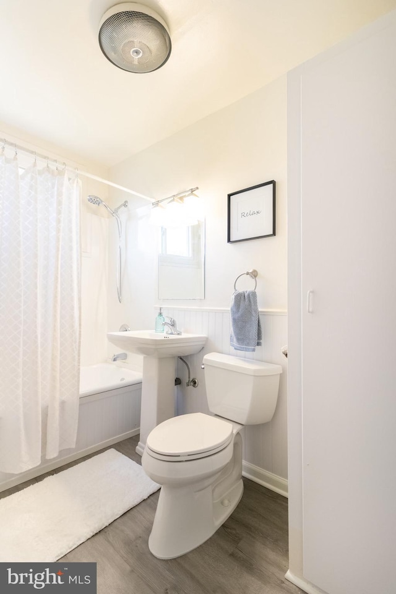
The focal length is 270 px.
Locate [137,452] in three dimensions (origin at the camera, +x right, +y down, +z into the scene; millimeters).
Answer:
(-440, 1125, 1984)

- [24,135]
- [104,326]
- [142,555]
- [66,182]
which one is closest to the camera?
[142,555]

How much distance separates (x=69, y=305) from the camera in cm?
183

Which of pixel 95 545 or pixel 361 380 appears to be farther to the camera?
pixel 95 545

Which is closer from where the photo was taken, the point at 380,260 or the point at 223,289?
the point at 380,260

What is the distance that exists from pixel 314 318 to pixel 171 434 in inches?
33.8

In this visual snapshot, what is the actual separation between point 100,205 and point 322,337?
2.66m

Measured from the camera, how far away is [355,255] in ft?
3.06

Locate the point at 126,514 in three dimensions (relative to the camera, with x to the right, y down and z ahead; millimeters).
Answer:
(-368, 1120, 1414)

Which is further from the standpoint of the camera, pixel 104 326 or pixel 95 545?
pixel 104 326

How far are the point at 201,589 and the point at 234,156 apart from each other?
7.50 feet

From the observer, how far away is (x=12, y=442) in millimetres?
1560

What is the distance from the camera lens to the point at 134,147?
2590 mm

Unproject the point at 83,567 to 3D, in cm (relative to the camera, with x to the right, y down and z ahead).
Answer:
(-47, 111, 112)

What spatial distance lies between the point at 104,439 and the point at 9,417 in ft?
2.48

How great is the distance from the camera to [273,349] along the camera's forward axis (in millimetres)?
1663

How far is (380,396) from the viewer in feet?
2.88

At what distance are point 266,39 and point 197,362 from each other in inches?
79.3

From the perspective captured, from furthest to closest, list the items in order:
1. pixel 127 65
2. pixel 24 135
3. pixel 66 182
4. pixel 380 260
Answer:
pixel 24 135 > pixel 66 182 > pixel 127 65 > pixel 380 260

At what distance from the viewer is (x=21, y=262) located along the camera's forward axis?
5.32ft

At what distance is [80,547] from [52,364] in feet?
3.13

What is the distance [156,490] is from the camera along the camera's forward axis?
159 cm

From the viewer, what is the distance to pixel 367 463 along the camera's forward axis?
35.3 inches
